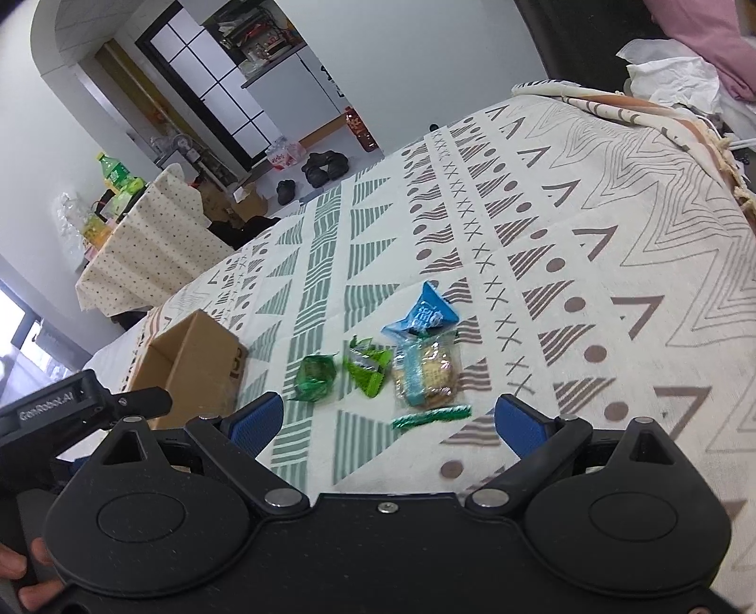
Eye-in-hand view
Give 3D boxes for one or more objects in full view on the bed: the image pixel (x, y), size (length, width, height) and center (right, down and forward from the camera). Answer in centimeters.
1. clear cookie packet: [425, 370]; [6.0, 4.7, 2.6]; [4.0, 5.0, 27.2] cm

